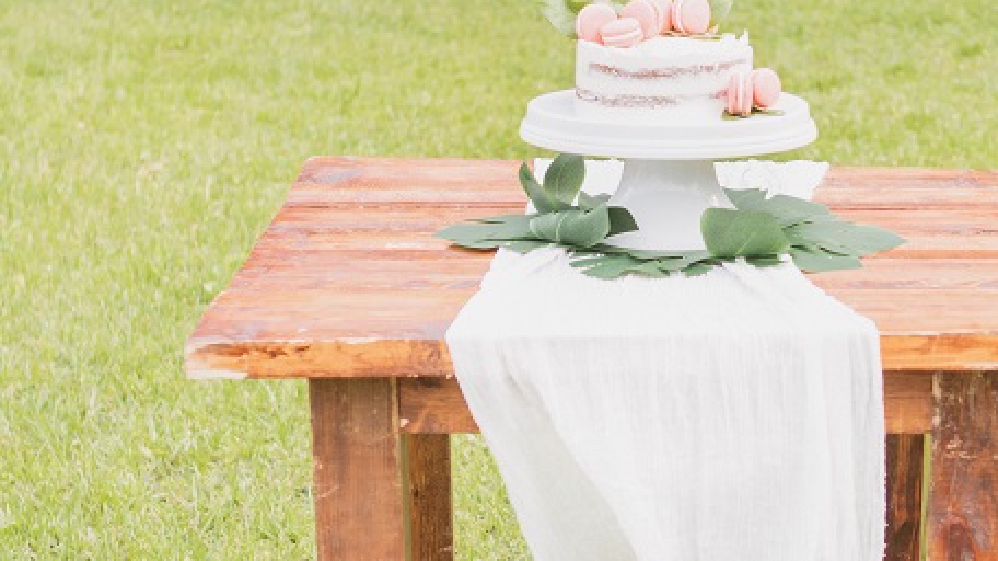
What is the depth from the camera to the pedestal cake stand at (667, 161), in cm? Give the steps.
Edge pixels: (520, 136), (815, 138)
Actual size parallel to the image plane ≈ 38.8 cm
Apparent size = √((815 - 520)² + (138 - 136)²) = 295 px
Focal length ≈ 2000 px
Depth = focal length × actual size / apparent size = 2000 × 38.8 / 295 = 263.1 cm
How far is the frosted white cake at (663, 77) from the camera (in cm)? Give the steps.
Edge pixels: (574, 74), (752, 65)
Actual size parallel to the image plane ≈ 23.1 cm
Apparent size = √((752 - 574)² + (74 - 65)²) = 178 px
Depth = focal length × actual size / apparent size = 2000 × 23.1 / 178 = 259.6 cm
